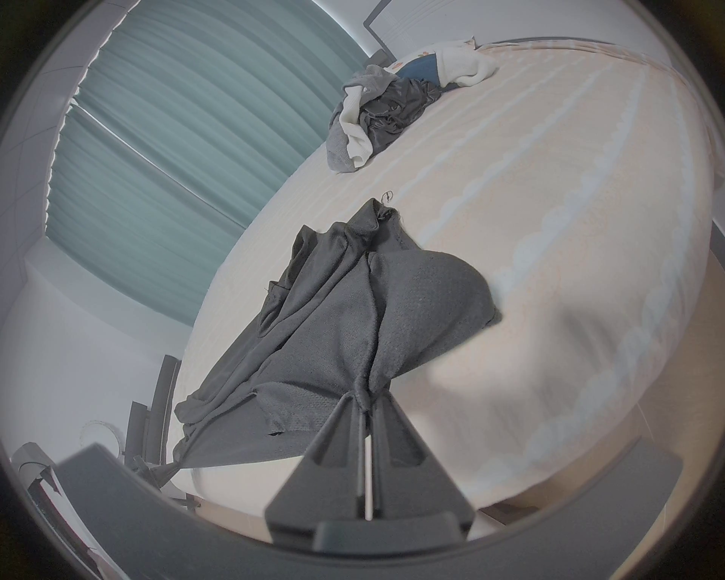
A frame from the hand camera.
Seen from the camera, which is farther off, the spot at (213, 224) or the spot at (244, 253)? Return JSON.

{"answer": "spot at (213, 224)"}

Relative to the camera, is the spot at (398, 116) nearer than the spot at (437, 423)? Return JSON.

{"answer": false}

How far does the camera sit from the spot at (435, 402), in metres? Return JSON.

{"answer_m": 0.092}

